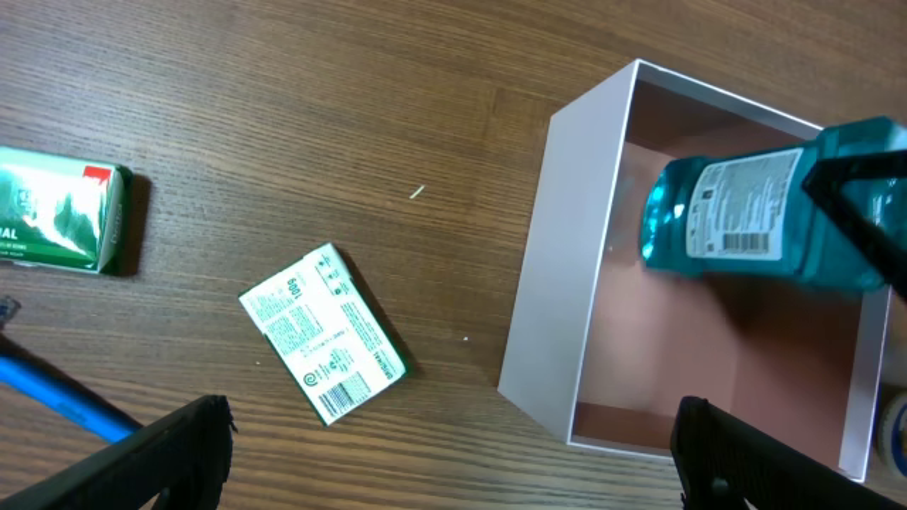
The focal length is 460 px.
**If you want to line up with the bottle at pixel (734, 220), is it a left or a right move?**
Right

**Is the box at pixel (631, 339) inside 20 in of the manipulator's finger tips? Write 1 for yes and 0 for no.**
1

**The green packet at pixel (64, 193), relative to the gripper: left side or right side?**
Left

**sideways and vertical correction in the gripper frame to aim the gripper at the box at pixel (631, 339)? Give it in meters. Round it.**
Right by 0.13 m / down by 0.12 m

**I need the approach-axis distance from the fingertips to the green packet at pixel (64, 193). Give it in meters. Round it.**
0.14 m

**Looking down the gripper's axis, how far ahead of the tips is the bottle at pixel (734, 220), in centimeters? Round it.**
15 cm

